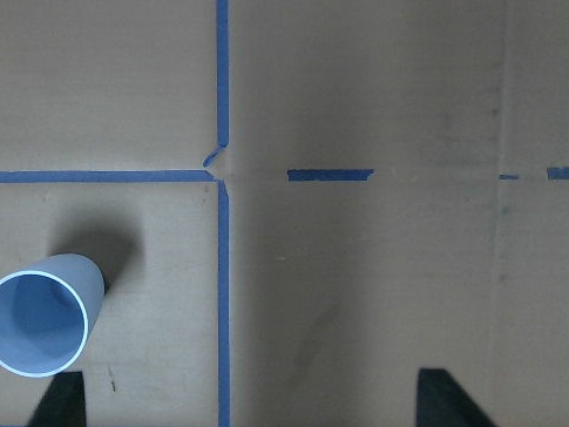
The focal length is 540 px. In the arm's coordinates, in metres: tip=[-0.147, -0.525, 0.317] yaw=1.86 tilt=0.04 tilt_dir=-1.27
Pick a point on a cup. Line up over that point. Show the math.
Cup: pixel (38, 313)
Where the gripper would land: (240, 207)
Gap right in the image ≈ -0.174 m
Gap up in the image ≈ -0.086 m
Image right, in the arm's axes = (cos(yaw), sin(yaw)) = (cos(1.86), sin(1.86)) = (-0.285, 0.958)
Image up, in the arm's axes = (-sin(yaw), cos(yaw)) = (-0.958, -0.285)
Move = gap right × image right + gap up × image up = -0.174 × (-0.285, 0.958) + (-0.086) × (-0.958, -0.285) = (0.132, -0.142) m
Goal = tip + move = (-0.147, -0.525) + (0.132, -0.142) = (-0.015, -0.667) m
Length of the move = √(0.132² + (-0.142)²) = 0.194 m
Lined up to begin with (within 0.02 m)? 0.194 ≥ 0.02, so no
